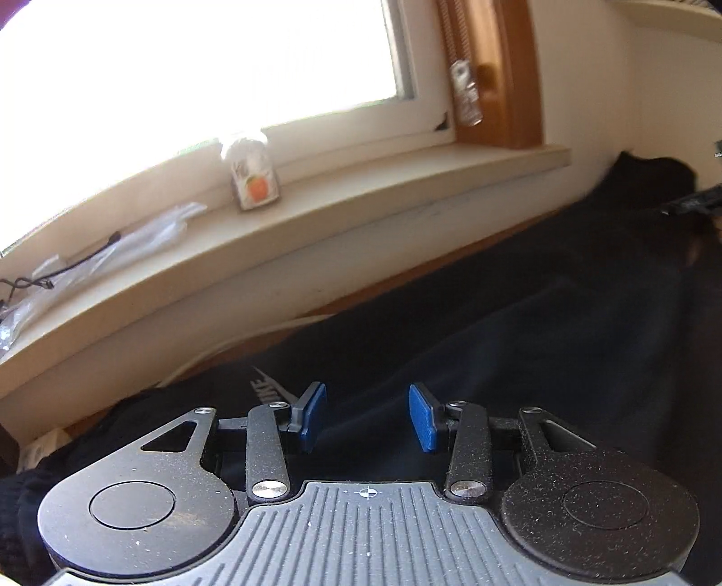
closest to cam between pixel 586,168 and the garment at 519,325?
the garment at 519,325
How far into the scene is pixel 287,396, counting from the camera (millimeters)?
about 233 mm
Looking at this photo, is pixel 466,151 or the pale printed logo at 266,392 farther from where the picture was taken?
pixel 466,151
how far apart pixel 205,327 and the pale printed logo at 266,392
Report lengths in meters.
about 0.093 m
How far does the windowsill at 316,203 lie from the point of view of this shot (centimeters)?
about 27.2 cm
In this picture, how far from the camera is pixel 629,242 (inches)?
about 13.3 in
